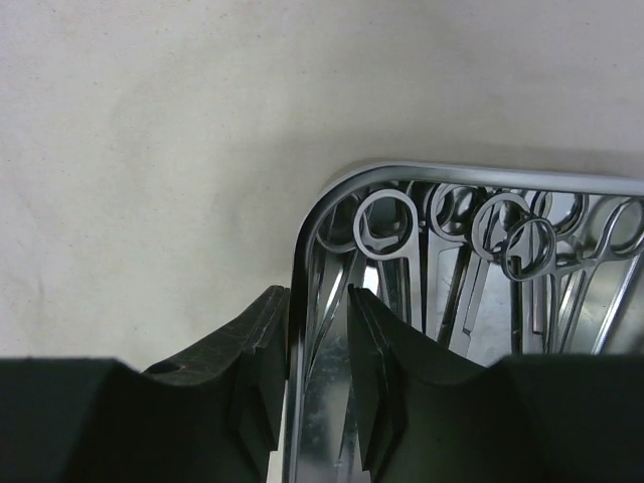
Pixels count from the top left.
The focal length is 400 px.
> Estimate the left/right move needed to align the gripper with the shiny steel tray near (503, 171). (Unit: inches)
2.9 in to the right.
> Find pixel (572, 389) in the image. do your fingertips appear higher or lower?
Higher.
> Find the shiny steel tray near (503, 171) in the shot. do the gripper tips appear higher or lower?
Lower.
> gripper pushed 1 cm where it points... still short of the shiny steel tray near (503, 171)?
yep
